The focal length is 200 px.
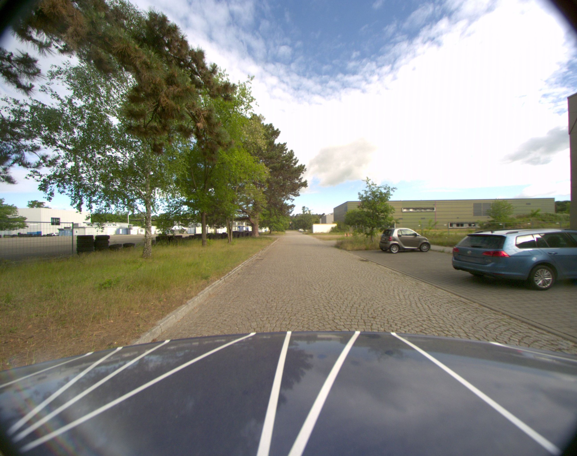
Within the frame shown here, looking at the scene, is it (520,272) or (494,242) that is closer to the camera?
(520,272)

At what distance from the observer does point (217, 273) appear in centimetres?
699

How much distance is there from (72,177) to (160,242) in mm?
8656

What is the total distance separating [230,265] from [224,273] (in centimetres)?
115

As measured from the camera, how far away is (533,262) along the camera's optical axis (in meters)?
4.90

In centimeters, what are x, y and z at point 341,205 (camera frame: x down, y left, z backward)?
(-951, -1968, -7740)

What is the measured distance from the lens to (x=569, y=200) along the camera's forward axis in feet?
45.0

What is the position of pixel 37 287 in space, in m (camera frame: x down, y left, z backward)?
(1.33, 5.88, -4.73)

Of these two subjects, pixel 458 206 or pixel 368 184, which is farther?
pixel 458 206

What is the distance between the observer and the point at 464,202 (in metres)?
66.8

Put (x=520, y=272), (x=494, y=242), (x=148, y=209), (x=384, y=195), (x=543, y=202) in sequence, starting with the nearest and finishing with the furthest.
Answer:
1. (x=520, y=272)
2. (x=494, y=242)
3. (x=148, y=209)
4. (x=384, y=195)
5. (x=543, y=202)

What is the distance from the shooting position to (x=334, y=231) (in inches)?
2082

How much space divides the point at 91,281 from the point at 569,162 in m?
25.9

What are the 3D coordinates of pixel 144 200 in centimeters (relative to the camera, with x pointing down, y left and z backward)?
(-136, 674, -940)

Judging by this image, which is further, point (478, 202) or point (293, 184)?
point (478, 202)

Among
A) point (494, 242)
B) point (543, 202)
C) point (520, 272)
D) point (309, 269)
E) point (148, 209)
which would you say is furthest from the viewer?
point (543, 202)

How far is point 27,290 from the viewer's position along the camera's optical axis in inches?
183

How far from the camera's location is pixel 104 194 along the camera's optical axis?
27.4 feet

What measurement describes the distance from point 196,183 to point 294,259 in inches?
376

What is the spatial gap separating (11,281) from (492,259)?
12.6 meters

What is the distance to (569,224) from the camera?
1376cm

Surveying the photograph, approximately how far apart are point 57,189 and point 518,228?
2930 inches

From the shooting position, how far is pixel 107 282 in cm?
498
